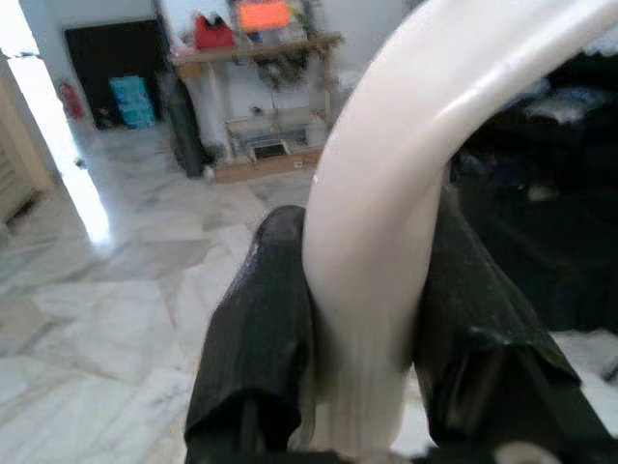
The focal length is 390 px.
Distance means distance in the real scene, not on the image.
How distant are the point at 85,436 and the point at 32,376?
31.1 centimetres

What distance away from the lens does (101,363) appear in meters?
1.108

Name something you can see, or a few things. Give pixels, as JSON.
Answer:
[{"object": "glowing orange sign", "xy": [263, 14]}]

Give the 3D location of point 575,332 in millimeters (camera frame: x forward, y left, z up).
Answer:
(1008, -685, -276)

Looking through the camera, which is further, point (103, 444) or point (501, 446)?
point (103, 444)

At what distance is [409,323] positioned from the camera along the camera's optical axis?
67mm

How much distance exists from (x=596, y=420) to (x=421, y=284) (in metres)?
0.051

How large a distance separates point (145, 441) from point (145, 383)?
0.167 metres

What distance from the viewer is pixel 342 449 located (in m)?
0.082

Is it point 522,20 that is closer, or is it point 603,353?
point 522,20

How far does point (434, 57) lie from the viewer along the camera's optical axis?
0.084 metres

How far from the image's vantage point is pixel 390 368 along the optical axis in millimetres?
73

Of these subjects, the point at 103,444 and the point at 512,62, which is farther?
the point at 103,444

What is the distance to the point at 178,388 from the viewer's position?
1.014 metres

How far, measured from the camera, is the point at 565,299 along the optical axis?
0.958m

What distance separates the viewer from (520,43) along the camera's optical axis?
0.076 m

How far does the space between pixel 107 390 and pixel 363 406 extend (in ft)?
3.832

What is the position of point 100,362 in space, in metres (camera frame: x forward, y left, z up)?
(1.116, 0.599, -0.392)
